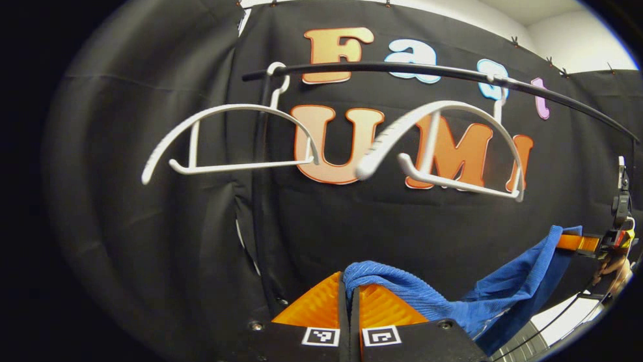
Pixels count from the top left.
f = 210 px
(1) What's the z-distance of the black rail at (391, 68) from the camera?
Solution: ~23.5cm.
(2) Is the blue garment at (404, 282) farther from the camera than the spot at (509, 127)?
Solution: No.
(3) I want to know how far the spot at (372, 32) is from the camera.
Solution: ~63.0cm.
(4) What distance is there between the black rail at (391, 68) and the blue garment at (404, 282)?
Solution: ~28.6cm.
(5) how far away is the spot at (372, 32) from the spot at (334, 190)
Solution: ~76.4cm.
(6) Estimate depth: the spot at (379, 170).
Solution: ~73.2cm.
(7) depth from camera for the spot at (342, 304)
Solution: ~9.3cm.
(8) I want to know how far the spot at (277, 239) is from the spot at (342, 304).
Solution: ~85.5cm.
